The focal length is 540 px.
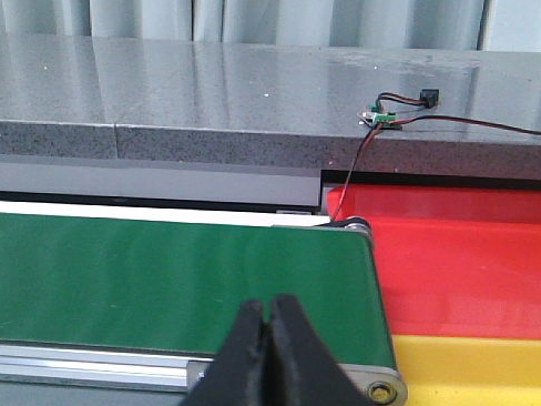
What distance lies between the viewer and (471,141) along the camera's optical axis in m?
0.55

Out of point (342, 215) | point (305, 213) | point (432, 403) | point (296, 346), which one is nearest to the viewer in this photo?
point (296, 346)

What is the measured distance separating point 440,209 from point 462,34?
2.063ft

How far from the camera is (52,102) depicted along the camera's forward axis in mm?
641

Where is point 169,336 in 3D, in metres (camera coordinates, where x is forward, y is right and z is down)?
(0.305, -0.056, 0.074)

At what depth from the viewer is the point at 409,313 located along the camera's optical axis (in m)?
0.44

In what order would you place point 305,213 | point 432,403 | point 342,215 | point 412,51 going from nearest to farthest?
point 432,403 → point 342,215 → point 305,213 → point 412,51

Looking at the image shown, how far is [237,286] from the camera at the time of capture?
1.153 feet

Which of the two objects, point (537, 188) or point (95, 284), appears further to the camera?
point (537, 188)

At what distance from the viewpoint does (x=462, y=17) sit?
42.20 inches

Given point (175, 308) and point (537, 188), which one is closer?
point (175, 308)

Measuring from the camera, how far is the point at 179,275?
36.1 cm

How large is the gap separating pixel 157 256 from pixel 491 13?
0.94 metres

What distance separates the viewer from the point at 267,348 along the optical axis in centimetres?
9.2

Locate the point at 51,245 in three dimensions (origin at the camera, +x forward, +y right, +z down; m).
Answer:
(0.390, -0.156, 0.030)

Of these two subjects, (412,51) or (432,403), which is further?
(412,51)

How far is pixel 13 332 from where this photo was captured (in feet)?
1.00

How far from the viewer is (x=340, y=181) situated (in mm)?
587

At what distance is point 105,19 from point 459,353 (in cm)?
97.8

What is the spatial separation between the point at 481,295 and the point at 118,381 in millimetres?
313

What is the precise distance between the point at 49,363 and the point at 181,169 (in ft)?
1.06

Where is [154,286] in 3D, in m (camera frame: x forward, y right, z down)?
(0.348, -0.074, 0.053)

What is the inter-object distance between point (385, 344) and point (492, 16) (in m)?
0.94
